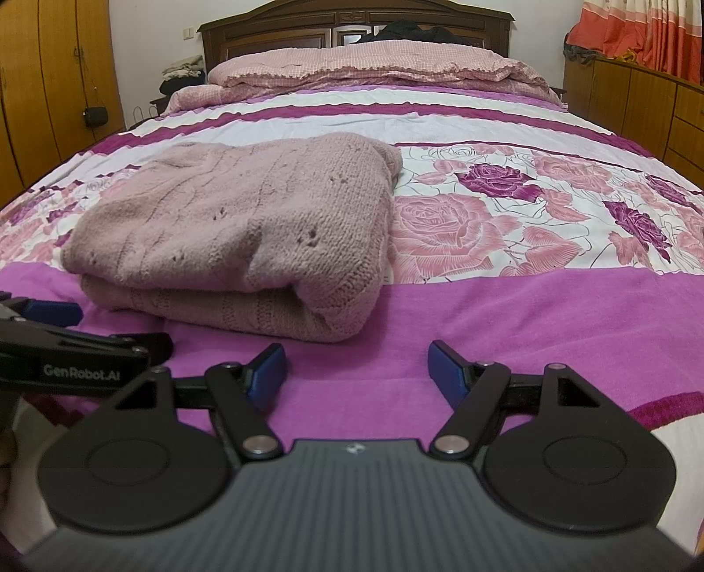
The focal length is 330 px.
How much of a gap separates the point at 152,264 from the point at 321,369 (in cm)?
10.7

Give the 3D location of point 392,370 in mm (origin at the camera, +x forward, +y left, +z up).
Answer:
(148, -17, -47)

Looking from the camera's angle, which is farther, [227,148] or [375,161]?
[227,148]

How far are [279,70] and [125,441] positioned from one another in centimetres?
130.3

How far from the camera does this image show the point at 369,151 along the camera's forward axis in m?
0.203

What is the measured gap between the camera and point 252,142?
17.54 inches

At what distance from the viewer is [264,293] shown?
0.162m

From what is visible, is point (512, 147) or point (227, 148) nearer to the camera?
point (227, 148)

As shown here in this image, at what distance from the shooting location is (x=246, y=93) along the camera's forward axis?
1.043 metres

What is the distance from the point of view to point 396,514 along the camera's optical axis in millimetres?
39

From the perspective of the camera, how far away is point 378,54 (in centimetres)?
125.9

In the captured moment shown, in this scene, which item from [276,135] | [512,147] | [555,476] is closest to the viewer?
[555,476]

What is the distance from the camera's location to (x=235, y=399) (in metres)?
0.072

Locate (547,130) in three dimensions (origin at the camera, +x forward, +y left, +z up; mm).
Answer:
(532, -381, 281)

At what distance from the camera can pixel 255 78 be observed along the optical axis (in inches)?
40.25

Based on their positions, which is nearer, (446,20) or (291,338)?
(291,338)

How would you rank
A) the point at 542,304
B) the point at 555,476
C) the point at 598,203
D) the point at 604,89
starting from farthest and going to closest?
the point at 604,89, the point at 598,203, the point at 542,304, the point at 555,476

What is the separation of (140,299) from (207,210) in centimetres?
7.1

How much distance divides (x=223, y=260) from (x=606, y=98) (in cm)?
215.3

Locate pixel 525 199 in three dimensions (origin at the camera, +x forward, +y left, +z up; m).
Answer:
(0.267, -0.154, 0.066)

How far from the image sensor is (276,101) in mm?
845

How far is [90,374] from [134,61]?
295.8 cm

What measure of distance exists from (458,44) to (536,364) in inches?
70.91
